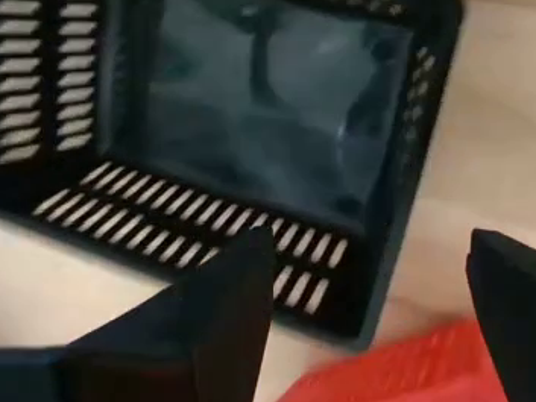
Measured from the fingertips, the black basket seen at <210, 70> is 4.9 inches away.
